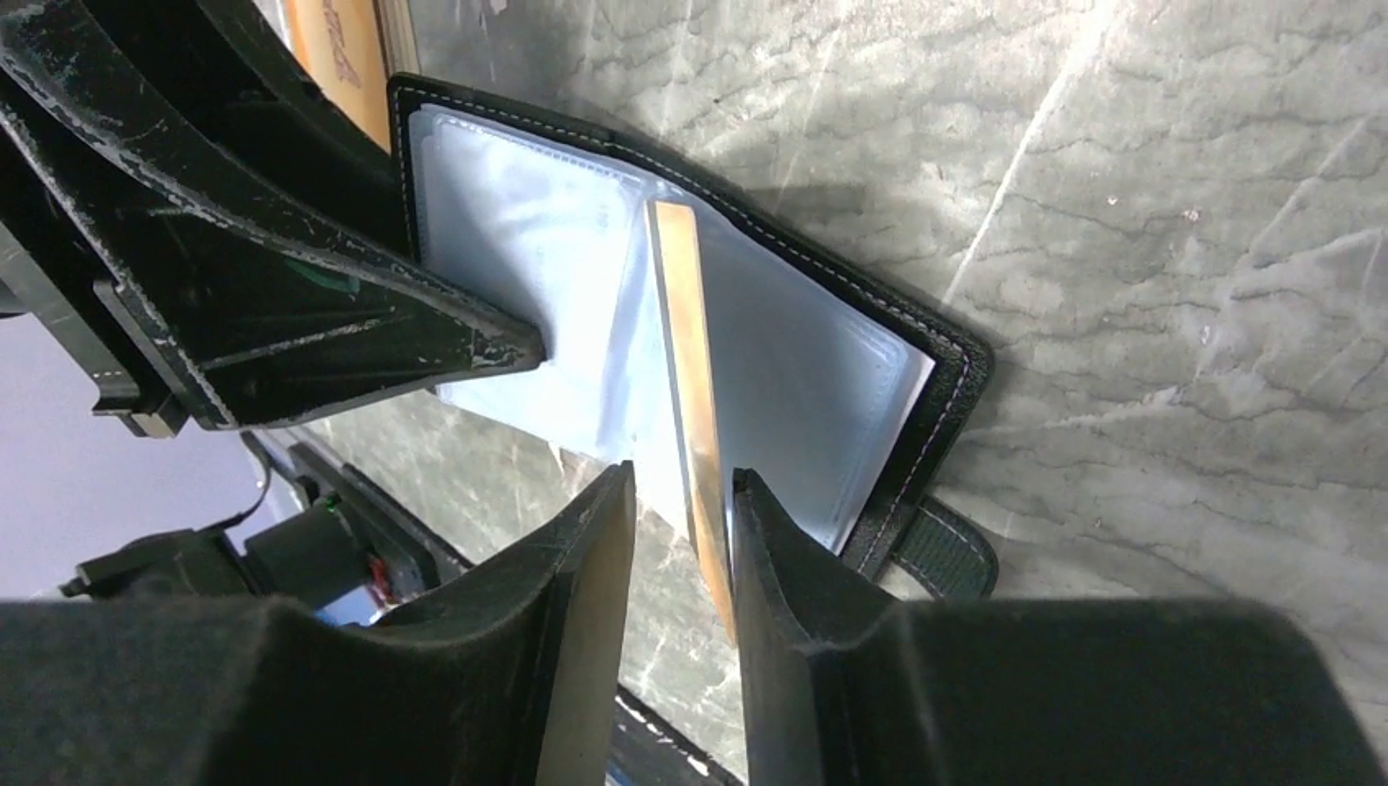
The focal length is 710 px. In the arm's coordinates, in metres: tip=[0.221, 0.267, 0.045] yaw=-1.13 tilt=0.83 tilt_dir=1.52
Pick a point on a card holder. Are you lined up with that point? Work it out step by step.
Card holder: pixel (850, 375)
Spot straight below the gripper: (769, 425)
Offset right in the picture ~ 0.021 m
Offset up in the picture ~ 0.020 m
Picture right, in the arm's axes = (cos(yaw), sin(yaw)) = (cos(-1.13), sin(-1.13)) = (0.427, -0.904)
Picture up, in the arm's axes = (-sin(yaw), cos(yaw)) = (0.904, 0.427)
Move = offset right * picture right + offset up * picture up = 0.021 * (0.427, -0.904) + 0.020 * (0.904, 0.427) = (0.027, -0.010) m
New position = tip + move = (0.221, 0.267) + (0.027, -0.010) = (0.248, 0.257) m
Distance to move = sqrt(0.027**2 + (-0.010)**2) = 0.029 m
Lined up (within 0.02 m)? 0.029 >= 0.02, so no
